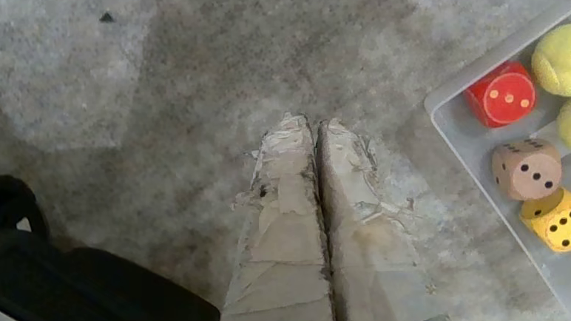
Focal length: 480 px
Operator: If I drew a straight line from the red die at <501, 95> to the yellow die at <559, 220>, how long would it be (cm)?
Robot: 13.7 centimeters
Operator: If I drew a straight line from the pinkish-tan die at <527, 169> to pixel <304, 75>, how long would it be (cm)?
Robot: 23.1 centimeters
Operator: If I drew a straight line from pixel <390, 106> to pixel <95, 200>, how long would it be (cm)?
Robot: 33.8 centimeters
